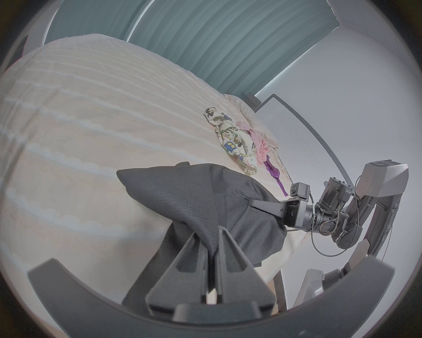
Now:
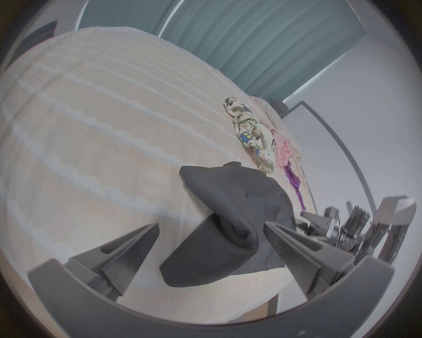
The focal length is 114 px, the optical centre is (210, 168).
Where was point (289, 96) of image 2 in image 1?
[261, 90]
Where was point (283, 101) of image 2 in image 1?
[255, 95]
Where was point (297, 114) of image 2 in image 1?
[270, 107]
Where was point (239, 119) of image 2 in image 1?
[220, 128]
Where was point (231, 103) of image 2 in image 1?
[211, 114]
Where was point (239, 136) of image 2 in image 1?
[223, 146]
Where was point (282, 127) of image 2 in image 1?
[257, 124]
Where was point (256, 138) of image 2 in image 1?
[239, 145]
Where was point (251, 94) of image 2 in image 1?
[224, 92]
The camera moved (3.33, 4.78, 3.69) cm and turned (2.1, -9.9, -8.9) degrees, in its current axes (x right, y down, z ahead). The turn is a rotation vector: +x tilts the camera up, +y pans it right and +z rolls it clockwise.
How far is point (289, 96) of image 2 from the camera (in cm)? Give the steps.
Match in image 1: (261, 90)
Lens distortion: too large to triangulate
Depth ≈ 123.1 cm
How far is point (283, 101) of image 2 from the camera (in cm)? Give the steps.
Match in image 1: (255, 95)
Lens distortion: too large to triangulate
Depth ≈ 129.6 cm
